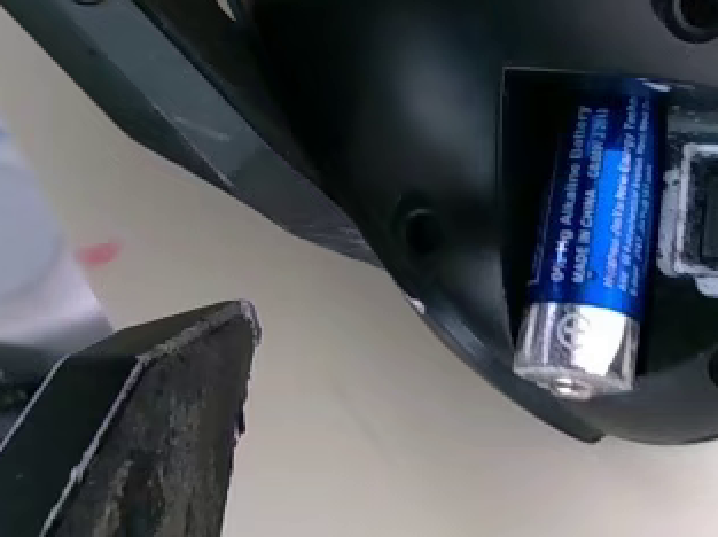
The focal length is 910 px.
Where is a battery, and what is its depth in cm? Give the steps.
Pixel: (595, 244)
Edges: (571, 397), (610, 89)
Size in pixels = √((610 - 571)² + (397 - 89)²) = 310 px
Physical size ≈ 4.0 cm
Depth = focal length × physical size / size in pixels = 910 × 4.0 / 310 = 11.7 cm
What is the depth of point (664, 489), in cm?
13.8
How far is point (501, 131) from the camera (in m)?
0.120
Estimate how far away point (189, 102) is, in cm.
11.6
